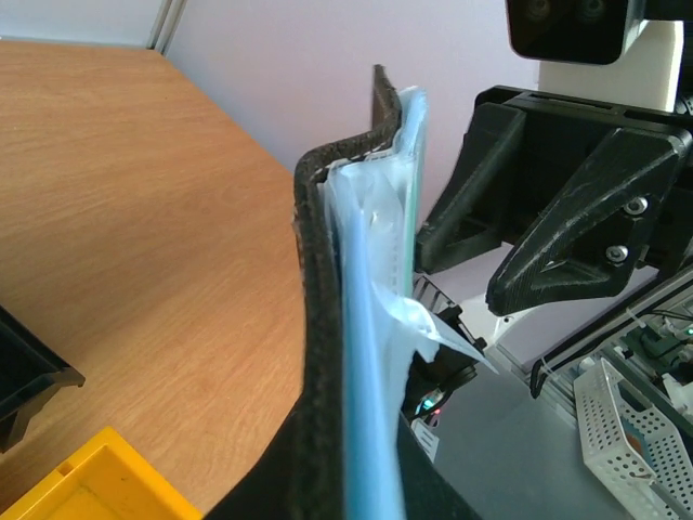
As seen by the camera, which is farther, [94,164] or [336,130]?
[336,130]

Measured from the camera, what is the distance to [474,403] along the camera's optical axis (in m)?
0.676

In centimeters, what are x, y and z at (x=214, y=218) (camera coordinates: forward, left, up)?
(61.2, 18.5, 5.6)

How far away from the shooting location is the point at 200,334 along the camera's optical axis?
0.470 meters

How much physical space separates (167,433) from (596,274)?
1.211ft

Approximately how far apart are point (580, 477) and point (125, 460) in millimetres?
733

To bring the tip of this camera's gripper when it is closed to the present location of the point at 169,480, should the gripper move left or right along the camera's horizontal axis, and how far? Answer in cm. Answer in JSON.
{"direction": "left", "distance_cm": 14.8}

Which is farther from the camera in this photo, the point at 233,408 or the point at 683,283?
the point at 683,283

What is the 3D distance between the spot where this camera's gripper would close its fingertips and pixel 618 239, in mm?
128

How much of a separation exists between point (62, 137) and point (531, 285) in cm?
61.1

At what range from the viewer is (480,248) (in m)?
0.190

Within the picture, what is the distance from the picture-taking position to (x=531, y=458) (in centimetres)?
66.3

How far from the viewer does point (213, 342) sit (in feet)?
1.550

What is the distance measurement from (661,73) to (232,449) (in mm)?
420

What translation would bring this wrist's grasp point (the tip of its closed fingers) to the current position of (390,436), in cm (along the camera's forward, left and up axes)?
(-3.0, -0.7, 0.6)

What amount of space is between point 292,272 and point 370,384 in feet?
1.895

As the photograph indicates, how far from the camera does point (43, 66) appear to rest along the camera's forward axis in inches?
24.26

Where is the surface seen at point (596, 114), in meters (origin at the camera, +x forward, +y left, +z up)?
(0.166, -0.100, 0.056)

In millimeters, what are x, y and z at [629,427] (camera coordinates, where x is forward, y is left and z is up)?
(880, -601, -357)

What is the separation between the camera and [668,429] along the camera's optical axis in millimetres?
881

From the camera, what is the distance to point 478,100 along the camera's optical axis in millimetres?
198

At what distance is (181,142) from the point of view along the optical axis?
0.689 metres

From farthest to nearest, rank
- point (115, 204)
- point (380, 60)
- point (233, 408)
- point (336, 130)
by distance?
point (336, 130) > point (380, 60) > point (115, 204) > point (233, 408)

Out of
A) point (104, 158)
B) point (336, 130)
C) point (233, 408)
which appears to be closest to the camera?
point (233, 408)

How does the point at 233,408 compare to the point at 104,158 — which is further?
the point at 104,158

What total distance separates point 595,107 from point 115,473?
35.2 cm

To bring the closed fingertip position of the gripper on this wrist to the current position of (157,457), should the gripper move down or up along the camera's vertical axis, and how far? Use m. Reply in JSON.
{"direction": "down", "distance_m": 0.139}
